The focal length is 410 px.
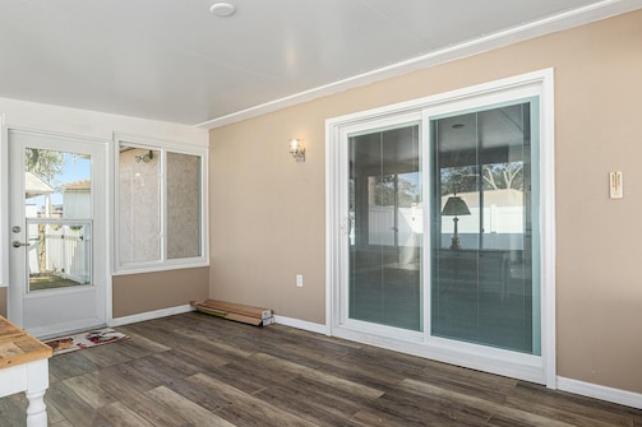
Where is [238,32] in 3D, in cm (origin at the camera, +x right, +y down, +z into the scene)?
(-55, -119, 270)

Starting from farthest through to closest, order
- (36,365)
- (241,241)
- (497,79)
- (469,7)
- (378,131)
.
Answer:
(241,241) > (378,131) > (497,79) > (469,7) > (36,365)

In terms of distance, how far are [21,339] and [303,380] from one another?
73.5 inches

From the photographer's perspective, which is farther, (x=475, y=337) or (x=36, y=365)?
(x=475, y=337)

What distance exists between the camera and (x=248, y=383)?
113 inches

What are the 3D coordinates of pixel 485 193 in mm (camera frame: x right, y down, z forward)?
(1231, -151, 3176)

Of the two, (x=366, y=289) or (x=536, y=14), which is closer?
(x=536, y=14)

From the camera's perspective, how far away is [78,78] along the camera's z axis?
3379 mm

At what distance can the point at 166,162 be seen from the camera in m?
4.99

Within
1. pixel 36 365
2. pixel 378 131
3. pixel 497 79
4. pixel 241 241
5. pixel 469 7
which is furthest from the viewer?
pixel 241 241

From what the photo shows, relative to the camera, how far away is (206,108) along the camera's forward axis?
4454 millimetres

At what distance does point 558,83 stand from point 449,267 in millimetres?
1486

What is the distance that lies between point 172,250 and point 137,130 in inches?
59.1

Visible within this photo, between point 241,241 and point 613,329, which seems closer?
point 613,329

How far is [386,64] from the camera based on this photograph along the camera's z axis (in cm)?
338

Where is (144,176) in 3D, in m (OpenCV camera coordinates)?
(-2.13, -0.44, 4.83)

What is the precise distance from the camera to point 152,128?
15.9 feet

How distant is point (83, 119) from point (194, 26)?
8.10 feet

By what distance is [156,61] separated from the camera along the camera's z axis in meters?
3.12

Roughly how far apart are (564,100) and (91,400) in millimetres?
3647

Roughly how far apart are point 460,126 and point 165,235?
11.7 feet

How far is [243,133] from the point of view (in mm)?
4902

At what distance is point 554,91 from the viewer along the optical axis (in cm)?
282
